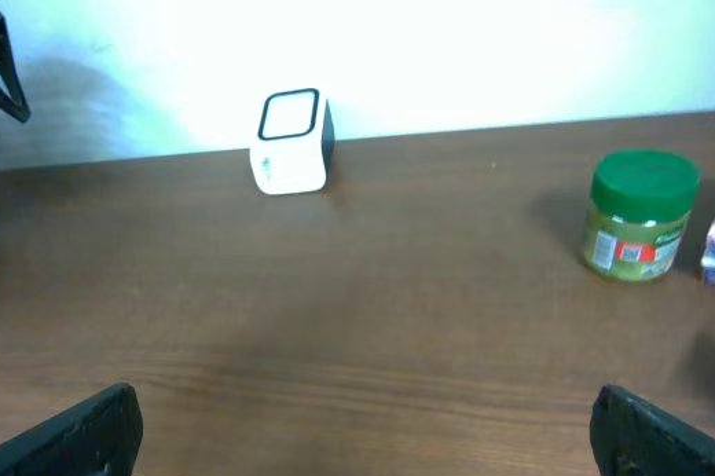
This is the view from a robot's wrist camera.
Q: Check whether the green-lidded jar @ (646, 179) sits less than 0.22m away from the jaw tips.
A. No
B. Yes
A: A.
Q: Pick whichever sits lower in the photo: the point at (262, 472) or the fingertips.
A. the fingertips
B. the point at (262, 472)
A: B.
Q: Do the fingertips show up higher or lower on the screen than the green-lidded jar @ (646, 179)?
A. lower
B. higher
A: A.
